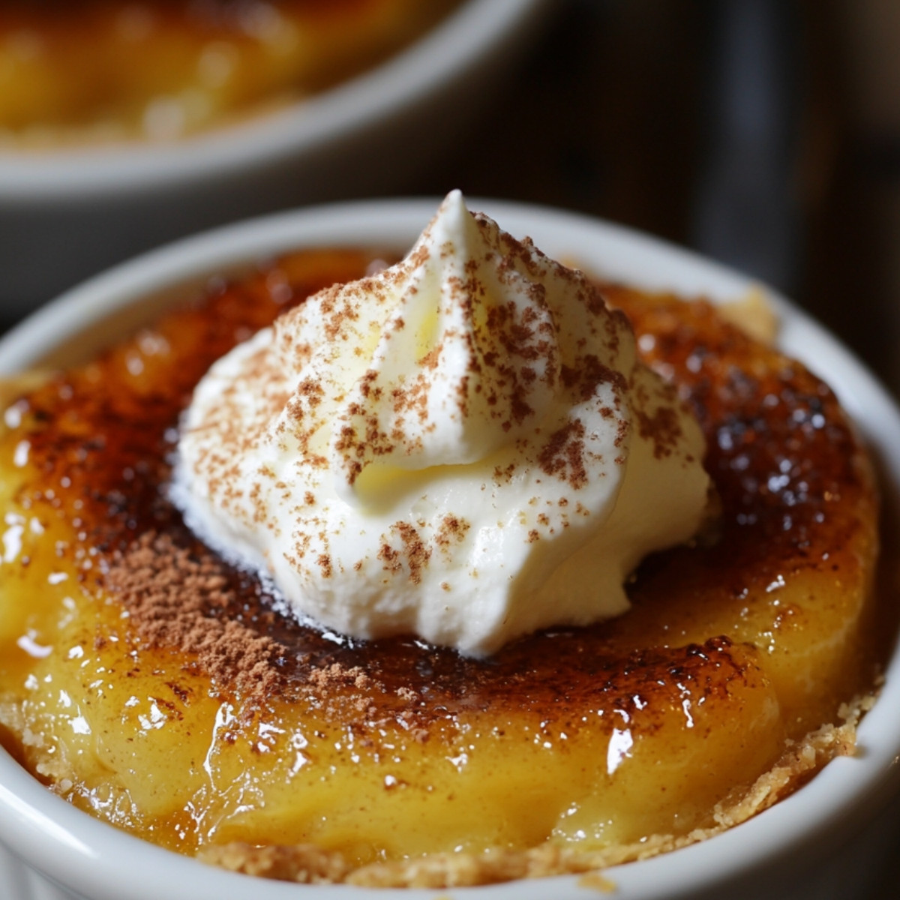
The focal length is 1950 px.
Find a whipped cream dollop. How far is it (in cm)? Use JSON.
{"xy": [444, 447], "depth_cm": 16.8}
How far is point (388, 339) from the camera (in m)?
0.171
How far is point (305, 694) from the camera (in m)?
0.168
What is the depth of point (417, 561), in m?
0.169
